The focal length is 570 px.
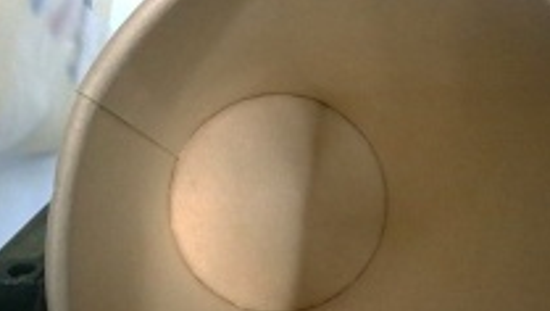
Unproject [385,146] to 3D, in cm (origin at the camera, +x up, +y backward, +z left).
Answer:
(0.2, -10.6, -2.0)

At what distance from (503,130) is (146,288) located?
0.189ft

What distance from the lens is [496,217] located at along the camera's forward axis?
8.1 centimetres

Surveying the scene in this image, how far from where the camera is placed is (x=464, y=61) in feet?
0.250

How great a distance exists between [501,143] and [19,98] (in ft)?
0.482

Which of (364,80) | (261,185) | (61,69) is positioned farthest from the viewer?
(61,69)

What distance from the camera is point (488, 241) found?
82 mm

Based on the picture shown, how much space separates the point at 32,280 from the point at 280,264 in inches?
2.57

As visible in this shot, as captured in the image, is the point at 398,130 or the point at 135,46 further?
the point at 398,130

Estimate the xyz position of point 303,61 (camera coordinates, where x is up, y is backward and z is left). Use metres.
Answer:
(0.015, -0.092, -0.005)

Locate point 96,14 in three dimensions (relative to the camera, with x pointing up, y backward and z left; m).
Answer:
(0.062, -0.257, 0.079)

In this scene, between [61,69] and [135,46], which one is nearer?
[135,46]

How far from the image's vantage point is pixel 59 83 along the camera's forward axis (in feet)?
0.705

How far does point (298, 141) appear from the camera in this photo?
11.4cm

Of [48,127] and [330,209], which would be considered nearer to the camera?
[330,209]

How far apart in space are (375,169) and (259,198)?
0.025 meters

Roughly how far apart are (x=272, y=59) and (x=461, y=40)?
29 mm

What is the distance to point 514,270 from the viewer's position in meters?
0.077

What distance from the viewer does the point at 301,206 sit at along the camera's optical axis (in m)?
0.121

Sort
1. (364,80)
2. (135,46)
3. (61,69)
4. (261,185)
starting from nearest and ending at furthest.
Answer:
1. (135,46)
2. (364,80)
3. (261,185)
4. (61,69)

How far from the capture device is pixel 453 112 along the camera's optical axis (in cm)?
8.5

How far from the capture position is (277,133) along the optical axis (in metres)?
0.112

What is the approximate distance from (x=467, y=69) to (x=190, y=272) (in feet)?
0.233
